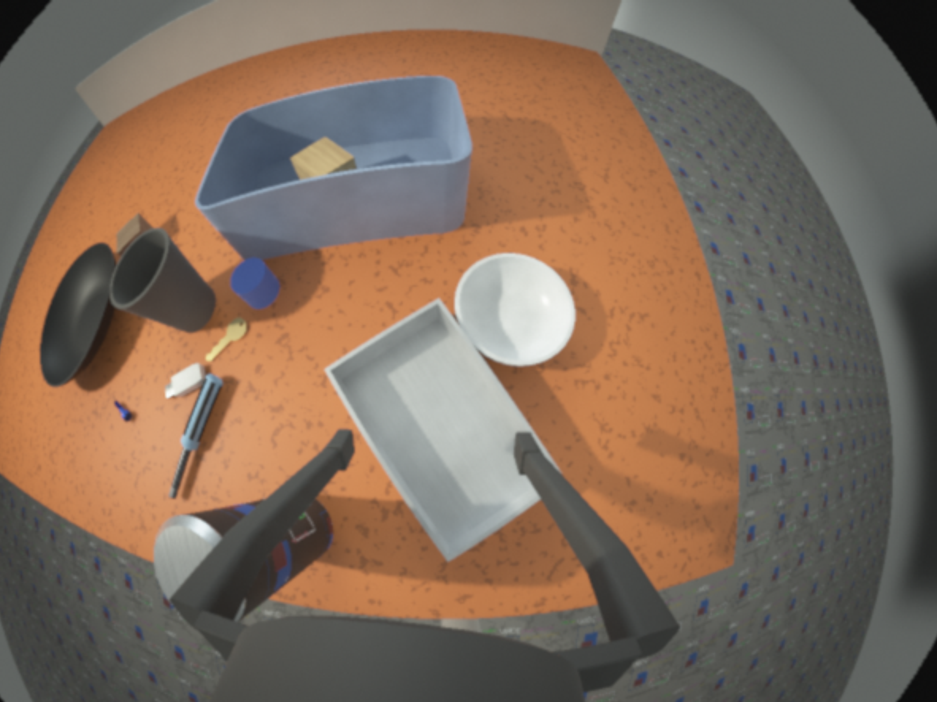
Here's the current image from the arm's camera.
how much sideways and how much vertical for the gripper to target the plug located at (186, 381)
In inches, please. Return JSON. Positive means right and up. Answer: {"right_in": -8.7, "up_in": 0.2}
how much sideways and how much vertical for the gripper to target the key located at (232, 335)
In inches, please. Return JSON. Positive means right and up. Answer: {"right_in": -7.1, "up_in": 1.5}
how much sideways and how much vertical for the gripper to target the block located at (322, 160)
In inches, please. Return JSON. Positive means right and up. Answer: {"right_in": -3.9, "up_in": 7.1}
